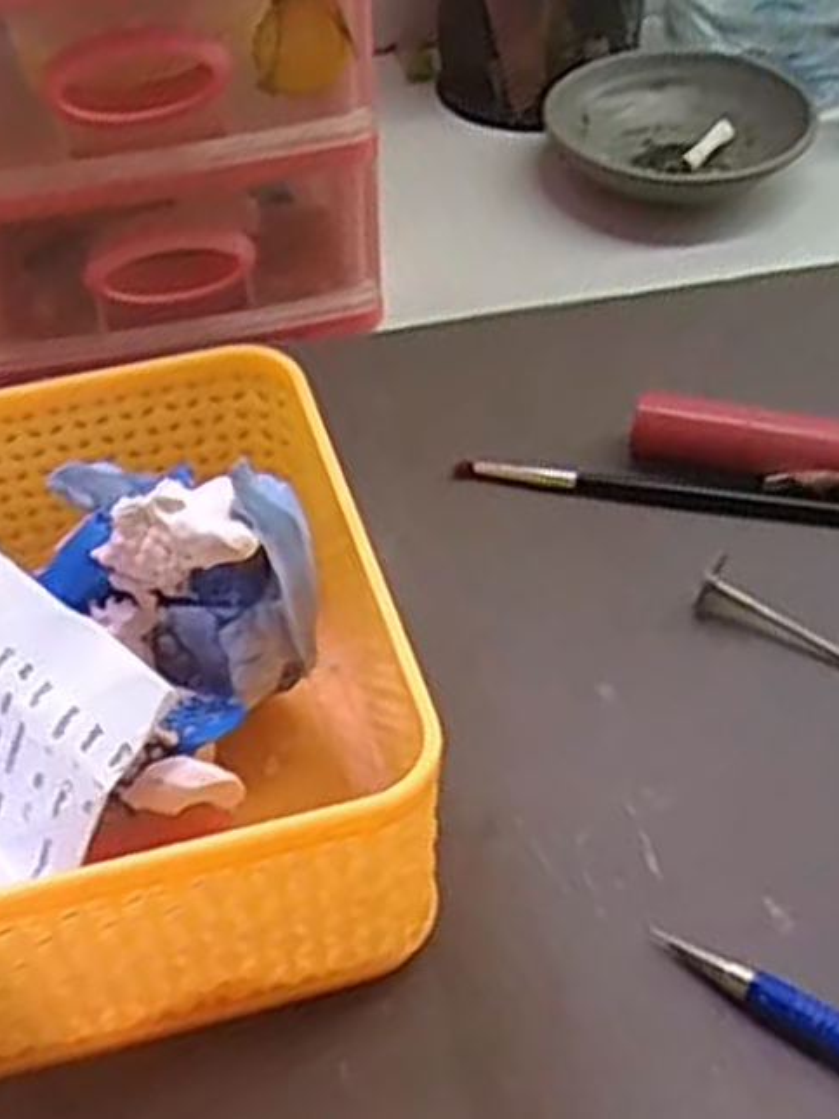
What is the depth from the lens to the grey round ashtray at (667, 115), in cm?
45.5
